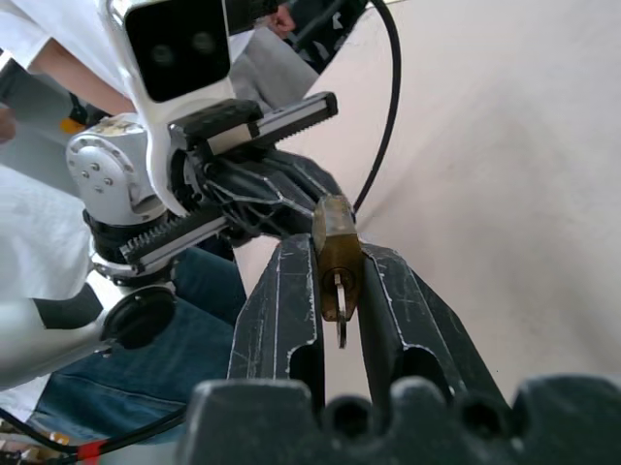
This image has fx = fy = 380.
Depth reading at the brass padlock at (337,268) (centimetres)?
9 centimetres
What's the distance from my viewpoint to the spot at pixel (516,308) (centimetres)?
19 centimetres
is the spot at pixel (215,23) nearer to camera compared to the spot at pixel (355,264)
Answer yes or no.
No
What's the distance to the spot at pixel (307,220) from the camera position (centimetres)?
12 centimetres
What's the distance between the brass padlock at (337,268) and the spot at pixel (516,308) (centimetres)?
14 centimetres
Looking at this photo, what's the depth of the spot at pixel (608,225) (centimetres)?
17 centimetres
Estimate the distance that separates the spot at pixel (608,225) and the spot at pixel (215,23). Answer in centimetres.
20 centimetres
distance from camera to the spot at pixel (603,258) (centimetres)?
17 centimetres
